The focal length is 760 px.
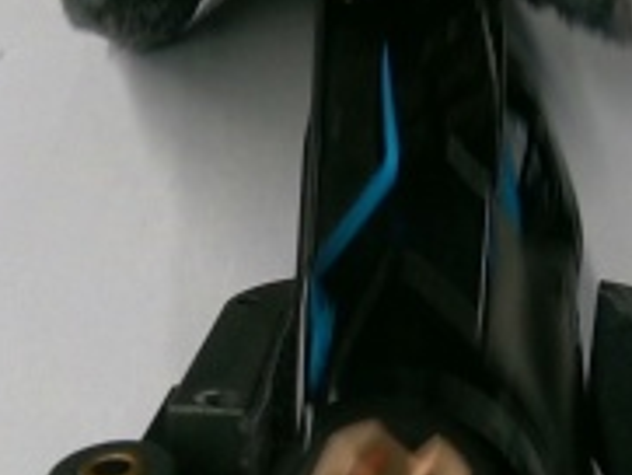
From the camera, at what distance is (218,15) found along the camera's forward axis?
18.6cm

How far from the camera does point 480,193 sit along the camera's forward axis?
0.286ft

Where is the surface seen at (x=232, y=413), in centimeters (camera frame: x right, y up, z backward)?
(-0.8, -1.6, -7.0)

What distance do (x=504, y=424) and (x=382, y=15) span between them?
0.05m

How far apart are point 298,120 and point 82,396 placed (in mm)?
72

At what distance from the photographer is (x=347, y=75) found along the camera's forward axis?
0.10 meters

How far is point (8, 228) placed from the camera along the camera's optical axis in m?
0.17

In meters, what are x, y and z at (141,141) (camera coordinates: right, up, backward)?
(-0.038, 0.021, -0.172)

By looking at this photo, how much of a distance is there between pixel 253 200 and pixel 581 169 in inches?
2.65

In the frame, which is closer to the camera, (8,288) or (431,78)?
(431,78)

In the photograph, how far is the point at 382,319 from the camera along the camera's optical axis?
81 mm

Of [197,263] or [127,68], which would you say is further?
[127,68]

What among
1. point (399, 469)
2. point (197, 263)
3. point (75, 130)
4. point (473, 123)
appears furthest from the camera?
point (75, 130)

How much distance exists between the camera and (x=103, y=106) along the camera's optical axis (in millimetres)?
178

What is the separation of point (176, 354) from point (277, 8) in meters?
0.09

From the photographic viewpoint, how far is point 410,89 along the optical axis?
9.3 centimetres

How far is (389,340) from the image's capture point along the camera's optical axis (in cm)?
8.0

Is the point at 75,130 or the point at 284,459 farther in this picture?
the point at 75,130

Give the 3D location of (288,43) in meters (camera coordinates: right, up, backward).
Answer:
(-0.006, 0.044, -0.179)

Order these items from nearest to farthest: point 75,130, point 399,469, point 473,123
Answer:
point 399,469 < point 473,123 < point 75,130

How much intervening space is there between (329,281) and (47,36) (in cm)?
13.7

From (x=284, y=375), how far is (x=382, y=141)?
30mm

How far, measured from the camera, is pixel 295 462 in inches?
2.81
